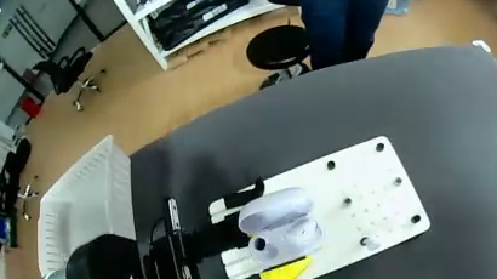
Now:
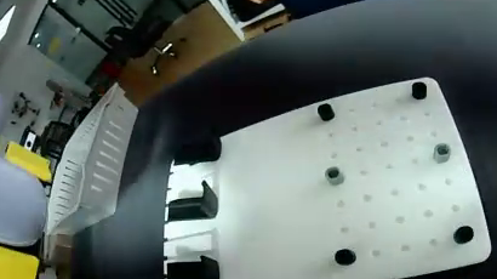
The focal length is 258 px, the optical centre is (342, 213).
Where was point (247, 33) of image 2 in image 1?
[170, 61]
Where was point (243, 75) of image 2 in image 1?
[250, 133]
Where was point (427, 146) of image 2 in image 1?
[389, 178]
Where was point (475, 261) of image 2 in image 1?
[423, 230]
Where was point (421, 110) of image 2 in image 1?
[383, 159]
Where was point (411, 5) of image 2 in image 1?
[362, 73]
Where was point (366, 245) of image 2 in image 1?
[372, 233]
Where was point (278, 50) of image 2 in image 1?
[273, 113]
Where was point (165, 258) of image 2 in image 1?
[230, 277]
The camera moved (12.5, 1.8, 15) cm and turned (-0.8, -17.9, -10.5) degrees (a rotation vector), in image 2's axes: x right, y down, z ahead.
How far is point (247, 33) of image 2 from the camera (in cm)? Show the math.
Match in image 1: (170, 61)
Lens distortion: too large to triangulate
Depth by eye ≈ 150.4 cm
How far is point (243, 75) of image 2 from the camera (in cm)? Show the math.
Match in image 1: (250, 133)
Lens distortion: too large to triangulate
Depth by eye ≈ 27.0 cm
